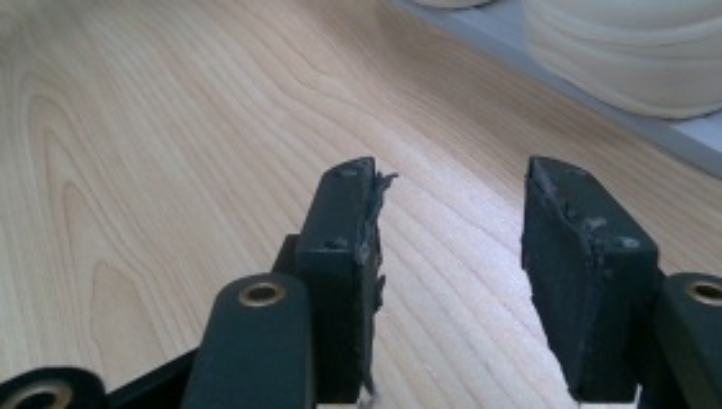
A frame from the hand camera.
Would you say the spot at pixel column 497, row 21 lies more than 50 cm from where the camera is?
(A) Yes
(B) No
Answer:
B
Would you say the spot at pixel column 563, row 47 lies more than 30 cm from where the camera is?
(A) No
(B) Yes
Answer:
A
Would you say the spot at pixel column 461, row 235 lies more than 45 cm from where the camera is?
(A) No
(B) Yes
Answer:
A
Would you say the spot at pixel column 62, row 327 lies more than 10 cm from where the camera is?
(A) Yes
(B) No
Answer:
A
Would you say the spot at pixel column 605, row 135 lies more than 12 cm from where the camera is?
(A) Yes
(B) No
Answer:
A
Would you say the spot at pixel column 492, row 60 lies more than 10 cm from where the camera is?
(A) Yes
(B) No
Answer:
A
